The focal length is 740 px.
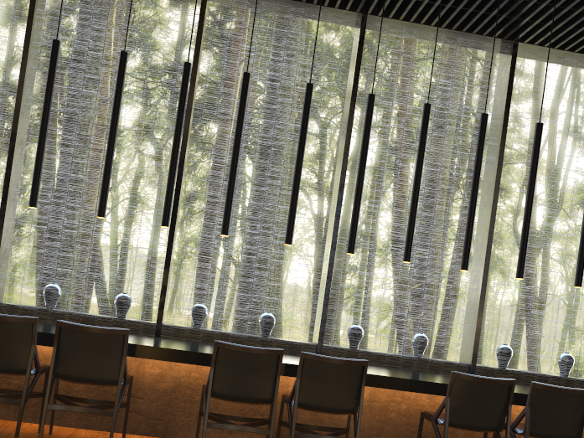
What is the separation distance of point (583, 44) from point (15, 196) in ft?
17.9

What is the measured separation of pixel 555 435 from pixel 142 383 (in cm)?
300

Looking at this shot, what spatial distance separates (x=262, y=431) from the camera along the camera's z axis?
187 inches

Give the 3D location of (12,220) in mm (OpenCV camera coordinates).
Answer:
(-2587, 20, 6885)

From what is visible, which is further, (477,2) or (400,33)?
(400,33)

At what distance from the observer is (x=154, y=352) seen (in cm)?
517

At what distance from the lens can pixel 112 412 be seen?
15.2 feet

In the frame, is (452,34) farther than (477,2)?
Yes

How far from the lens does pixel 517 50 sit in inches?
290

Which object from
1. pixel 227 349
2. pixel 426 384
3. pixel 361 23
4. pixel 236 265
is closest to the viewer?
pixel 227 349

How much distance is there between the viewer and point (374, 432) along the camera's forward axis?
18.4 feet

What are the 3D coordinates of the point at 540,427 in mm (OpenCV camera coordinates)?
(1727, 1444, 5031)

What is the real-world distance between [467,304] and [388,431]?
1938 mm

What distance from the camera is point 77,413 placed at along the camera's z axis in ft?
17.7

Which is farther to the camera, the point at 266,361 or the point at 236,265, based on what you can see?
the point at 236,265

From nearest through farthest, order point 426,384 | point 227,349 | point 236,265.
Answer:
point 227,349
point 426,384
point 236,265

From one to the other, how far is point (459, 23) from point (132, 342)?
4.24m

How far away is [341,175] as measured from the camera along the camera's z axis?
703cm

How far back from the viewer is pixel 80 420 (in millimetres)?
5378

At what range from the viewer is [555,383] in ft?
23.4

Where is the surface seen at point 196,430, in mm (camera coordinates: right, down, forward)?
(-681, 1508, 5163)

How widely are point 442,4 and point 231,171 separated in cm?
268

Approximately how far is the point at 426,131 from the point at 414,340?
7.16 feet
